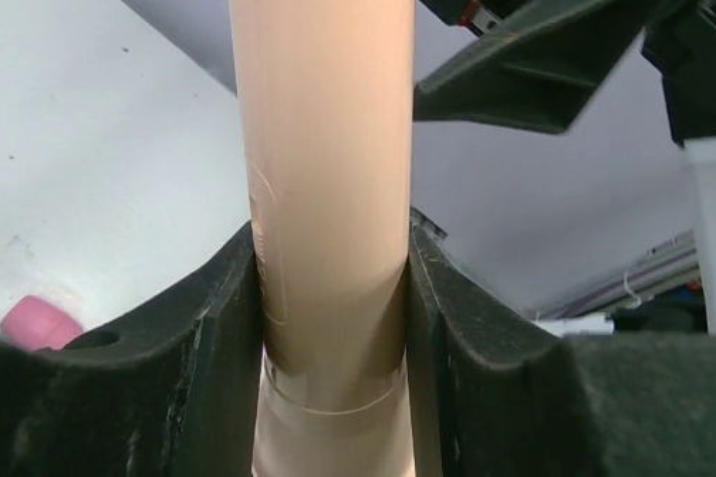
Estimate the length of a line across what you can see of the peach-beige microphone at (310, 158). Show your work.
Real size ≈ 3.1 cm
Edges: (247, 158), (409, 158)
Size in pixels = 409 - 247 = 162 px
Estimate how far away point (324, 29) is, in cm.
9.1
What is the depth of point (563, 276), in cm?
85.5
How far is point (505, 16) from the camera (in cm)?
25.6
